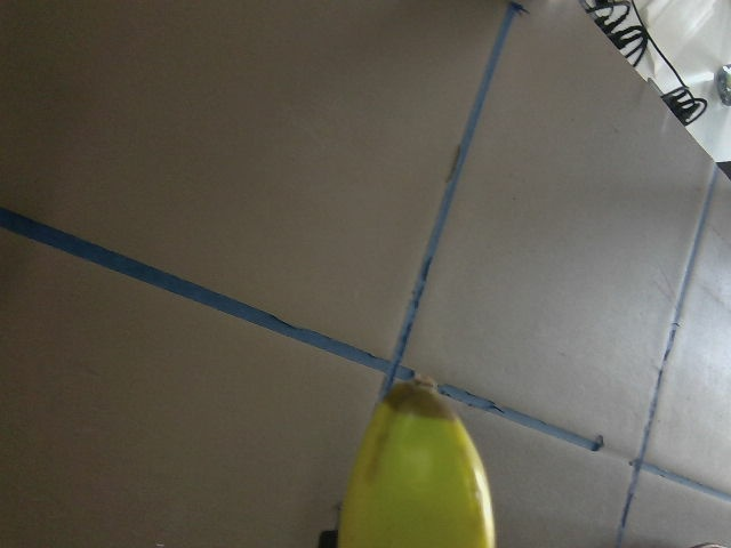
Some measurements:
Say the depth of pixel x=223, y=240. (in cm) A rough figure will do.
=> 35 cm
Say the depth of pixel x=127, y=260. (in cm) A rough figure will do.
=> 32 cm
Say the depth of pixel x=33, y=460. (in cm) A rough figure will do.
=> 30 cm
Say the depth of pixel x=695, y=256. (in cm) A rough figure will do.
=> 73 cm
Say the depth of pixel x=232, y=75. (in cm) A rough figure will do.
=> 35 cm
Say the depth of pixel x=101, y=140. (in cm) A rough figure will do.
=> 31 cm
